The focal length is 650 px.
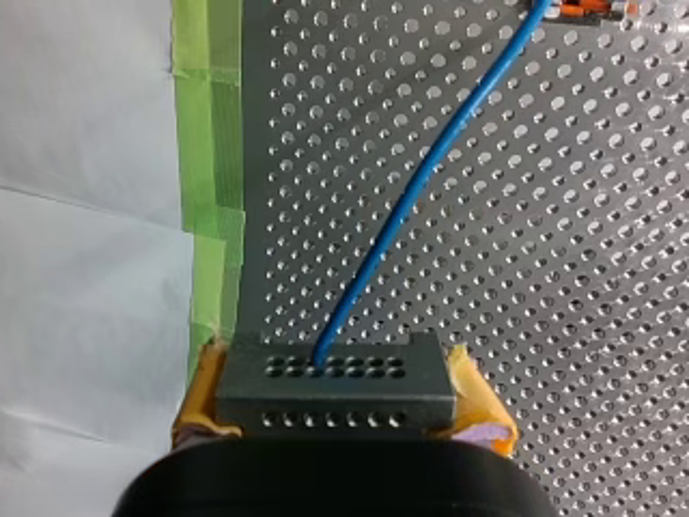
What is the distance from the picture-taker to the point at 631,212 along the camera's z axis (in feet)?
1.468

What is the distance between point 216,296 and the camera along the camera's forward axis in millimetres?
529

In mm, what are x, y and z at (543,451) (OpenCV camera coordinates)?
(163, 158, 532)

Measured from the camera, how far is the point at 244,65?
0.454 m

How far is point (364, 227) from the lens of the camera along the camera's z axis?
1.598ft

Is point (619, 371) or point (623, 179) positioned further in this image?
point (619, 371)

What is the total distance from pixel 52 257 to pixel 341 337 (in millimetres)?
258

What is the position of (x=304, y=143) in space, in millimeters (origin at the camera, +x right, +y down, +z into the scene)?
(-29, -83, 468)

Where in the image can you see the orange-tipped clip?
(584, 11)

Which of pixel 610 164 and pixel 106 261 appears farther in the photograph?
pixel 106 261

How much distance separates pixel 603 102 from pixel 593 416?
24.2cm

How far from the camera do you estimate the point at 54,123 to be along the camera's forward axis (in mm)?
500

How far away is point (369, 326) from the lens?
51.6 centimetres

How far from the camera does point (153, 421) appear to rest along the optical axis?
0.597 metres

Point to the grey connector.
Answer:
[336, 378]

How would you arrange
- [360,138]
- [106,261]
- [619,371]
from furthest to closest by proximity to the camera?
[106,261]
[619,371]
[360,138]

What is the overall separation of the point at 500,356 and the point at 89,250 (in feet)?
1.139

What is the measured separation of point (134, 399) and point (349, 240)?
0.872 ft

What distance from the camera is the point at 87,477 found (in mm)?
645
